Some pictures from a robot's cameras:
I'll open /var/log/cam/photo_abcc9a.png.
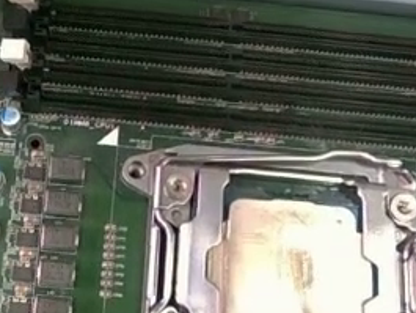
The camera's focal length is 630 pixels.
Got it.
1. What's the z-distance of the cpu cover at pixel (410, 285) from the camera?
19.7 centimeters
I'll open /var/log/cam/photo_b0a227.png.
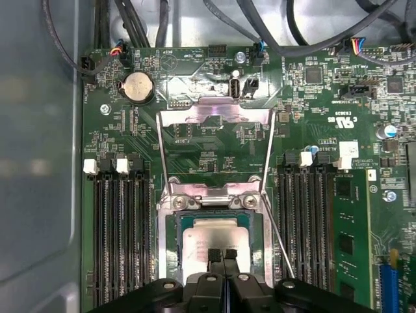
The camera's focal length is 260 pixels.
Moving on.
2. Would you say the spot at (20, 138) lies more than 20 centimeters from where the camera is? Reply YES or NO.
NO
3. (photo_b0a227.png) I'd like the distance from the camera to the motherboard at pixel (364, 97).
18.1 centimeters
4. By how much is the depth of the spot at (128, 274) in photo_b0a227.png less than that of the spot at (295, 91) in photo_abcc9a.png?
3.9 centimeters
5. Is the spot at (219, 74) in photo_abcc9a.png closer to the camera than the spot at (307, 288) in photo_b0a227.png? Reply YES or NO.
NO
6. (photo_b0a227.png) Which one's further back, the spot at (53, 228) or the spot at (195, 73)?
the spot at (195, 73)
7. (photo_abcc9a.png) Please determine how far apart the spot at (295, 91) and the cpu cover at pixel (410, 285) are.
6.7 centimeters
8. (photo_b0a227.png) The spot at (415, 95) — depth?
18.1 centimeters
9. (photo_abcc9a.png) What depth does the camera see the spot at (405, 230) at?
20.2 centimeters
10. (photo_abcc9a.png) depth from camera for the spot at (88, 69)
19.6 centimeters
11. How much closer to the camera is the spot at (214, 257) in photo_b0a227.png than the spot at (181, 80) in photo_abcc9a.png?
5.0 centimeters
